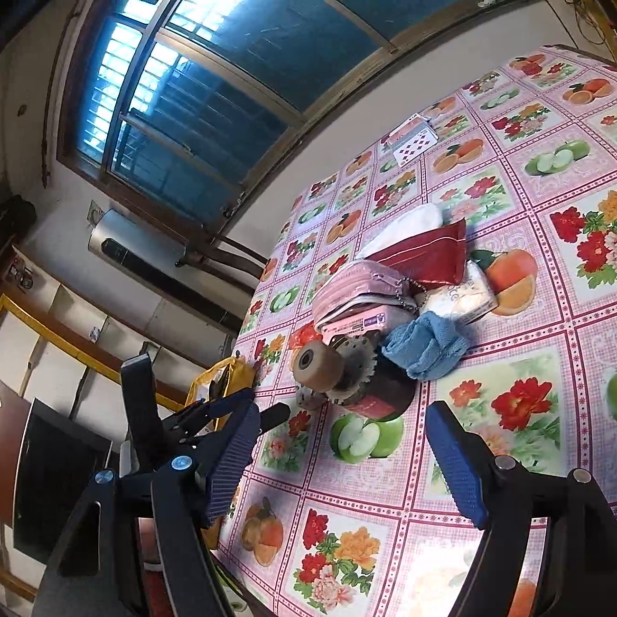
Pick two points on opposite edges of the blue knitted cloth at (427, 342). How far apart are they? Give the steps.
Physical span: about 4.8 cm
Edge pixels: (405, 371), (448, 317)
Span in the image = sqrt((448 - 405)^2 + (371 - 317)^2) = 69 px
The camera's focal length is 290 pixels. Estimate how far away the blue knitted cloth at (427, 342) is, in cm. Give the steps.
Distance = focal length * physical span / span in the image = 290 * 4.8 / 69 = 20.2 cm
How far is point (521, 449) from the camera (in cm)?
14.5
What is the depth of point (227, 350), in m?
2.381
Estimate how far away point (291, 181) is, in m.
1.487
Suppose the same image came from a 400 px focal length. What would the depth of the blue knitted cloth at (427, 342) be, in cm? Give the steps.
Distance = focal length * physical span / span in the image = 400 * 4.8 / 69 = 27.8 cm
